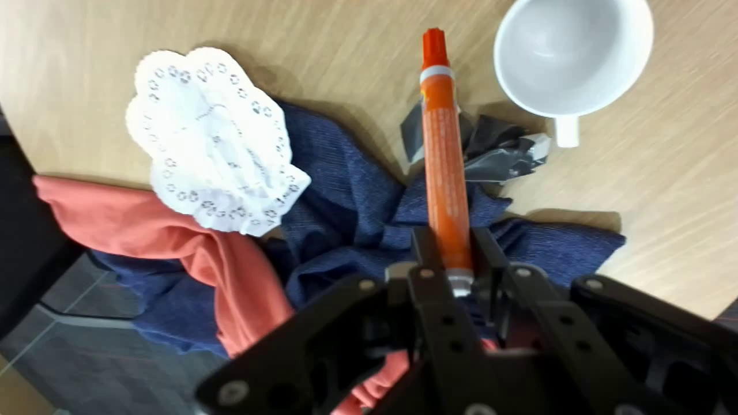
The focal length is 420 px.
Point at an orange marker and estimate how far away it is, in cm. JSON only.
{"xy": [444, 155], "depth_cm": 16.7}
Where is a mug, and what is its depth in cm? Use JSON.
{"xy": [573, 55], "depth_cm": 32.5}
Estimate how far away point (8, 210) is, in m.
0.849
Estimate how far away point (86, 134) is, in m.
0.543
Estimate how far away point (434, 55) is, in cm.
19.2
